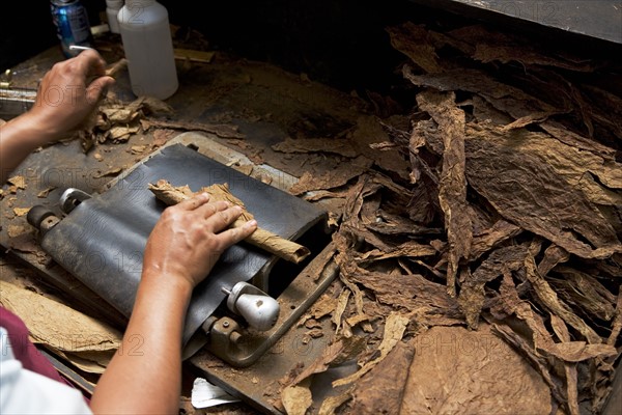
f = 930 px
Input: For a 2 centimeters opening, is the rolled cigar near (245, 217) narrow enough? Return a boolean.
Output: false
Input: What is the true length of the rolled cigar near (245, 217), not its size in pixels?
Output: around 20.2 centimeters
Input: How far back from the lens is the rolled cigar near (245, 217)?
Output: around 117.4 centimeters
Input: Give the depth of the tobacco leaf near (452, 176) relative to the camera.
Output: around 117.1 centimeters
